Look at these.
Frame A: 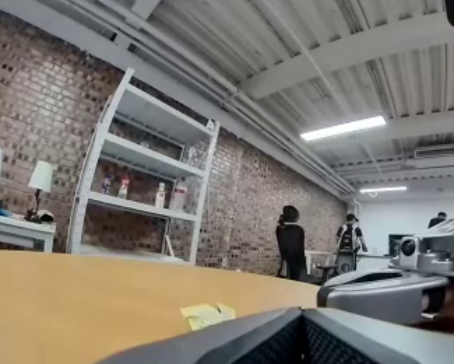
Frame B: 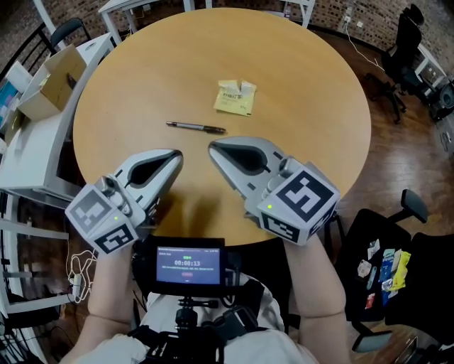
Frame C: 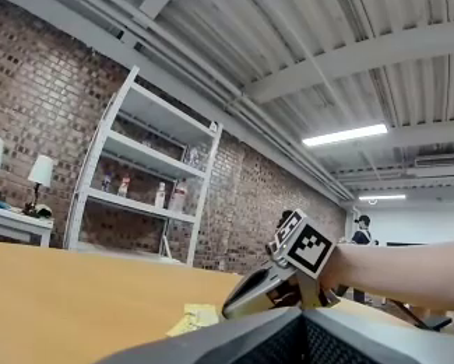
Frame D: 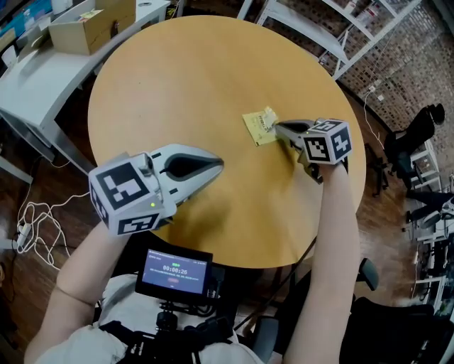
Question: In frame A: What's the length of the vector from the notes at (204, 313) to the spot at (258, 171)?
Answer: 3.18 meters

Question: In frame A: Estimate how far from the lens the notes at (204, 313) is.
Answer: 0.27 meters

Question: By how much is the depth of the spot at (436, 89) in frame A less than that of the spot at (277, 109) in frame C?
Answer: 1.46 meters

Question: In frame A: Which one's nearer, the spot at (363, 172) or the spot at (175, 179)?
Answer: the spot at (175, 179)

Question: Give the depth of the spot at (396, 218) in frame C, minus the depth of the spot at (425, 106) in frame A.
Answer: 1.65 meters

